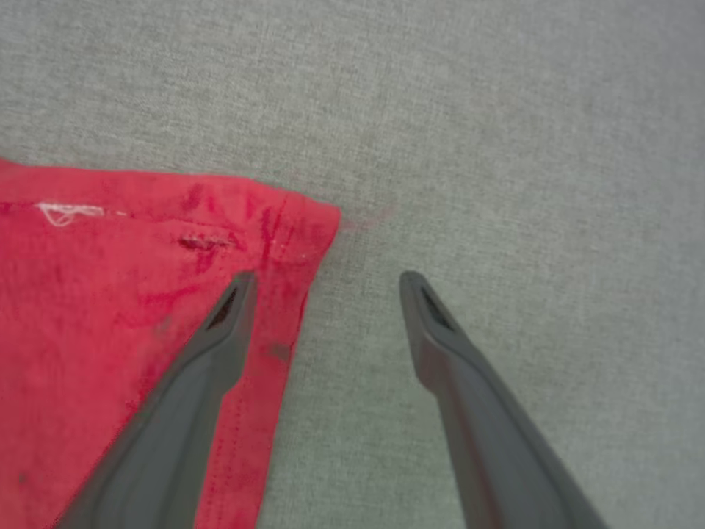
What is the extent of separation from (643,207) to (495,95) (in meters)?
0.085

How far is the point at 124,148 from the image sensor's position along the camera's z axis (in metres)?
0.115

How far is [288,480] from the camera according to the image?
126mm

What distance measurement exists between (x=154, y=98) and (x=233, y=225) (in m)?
0.054

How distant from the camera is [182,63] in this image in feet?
0.398

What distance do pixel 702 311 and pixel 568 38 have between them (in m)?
0.141

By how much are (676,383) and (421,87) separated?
176 mm

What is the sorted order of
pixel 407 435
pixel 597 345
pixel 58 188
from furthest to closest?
pixel 597 345 → pixel 407 435 → pixel 58 188

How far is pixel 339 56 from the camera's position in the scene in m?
0.135

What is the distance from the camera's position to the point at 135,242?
0.363ft

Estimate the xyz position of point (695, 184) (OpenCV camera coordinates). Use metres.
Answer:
(0.163, -0.038, 0.177)

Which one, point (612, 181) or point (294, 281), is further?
point (612, 181)

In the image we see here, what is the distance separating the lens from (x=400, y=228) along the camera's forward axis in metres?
0.137

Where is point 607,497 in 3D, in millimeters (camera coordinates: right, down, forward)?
(110, 101, 159)

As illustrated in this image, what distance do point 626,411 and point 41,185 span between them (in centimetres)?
24.2

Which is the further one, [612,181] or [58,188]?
[612,181]

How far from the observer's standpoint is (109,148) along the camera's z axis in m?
0.114

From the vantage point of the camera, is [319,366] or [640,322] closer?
[319,366]

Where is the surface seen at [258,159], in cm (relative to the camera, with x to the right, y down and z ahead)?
(-3.4, -3.7, 12.5)

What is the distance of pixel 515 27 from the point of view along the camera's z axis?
156 mm

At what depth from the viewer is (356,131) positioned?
134 millimetres

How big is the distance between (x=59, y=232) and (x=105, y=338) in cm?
3.6

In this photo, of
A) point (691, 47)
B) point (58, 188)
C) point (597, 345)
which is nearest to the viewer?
point (58, 188)
